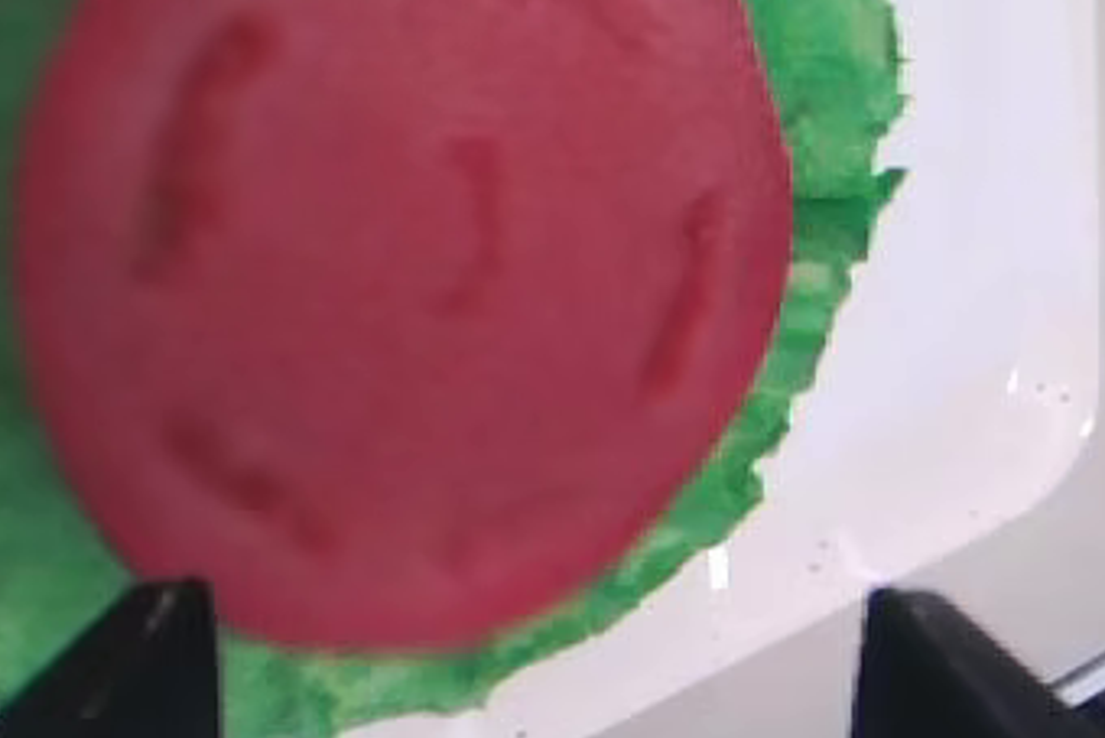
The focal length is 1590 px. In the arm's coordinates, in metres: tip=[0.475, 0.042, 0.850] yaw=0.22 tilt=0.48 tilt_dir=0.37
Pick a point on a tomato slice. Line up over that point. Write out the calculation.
Tomato slice: at (407, 199)
Going straight down, the gripper lands at: (403, 513)
Offset right in the image ≈ 0.001 m
Offset up in the image ≈ 0.028 m
Image right, in the arm's axes = (cos(yaw), sin(yaw)) = (cos(0.22), sin(0.22)) = (0.976, 0.218)
Image up, in the arm's axes = (-sin(yaw), cos(yaw)) = (-0.218, 0.976)
Move = offset right × image right + offset up × image up = 0.001 × (0.976, 0.218) + 0.028 × (-0.218, 0.976) = (-0.005, 0.028) m
Goal = tip + move = (0.475, 0.042) + (-0.005, 0.028) = (0.470, 0.070) m
Distance to move = √((-0.005)² + 0.028²) = 0.028 m
Lined up before the move (within 0.02 m)? 0.028 ≥ 0.02, so no
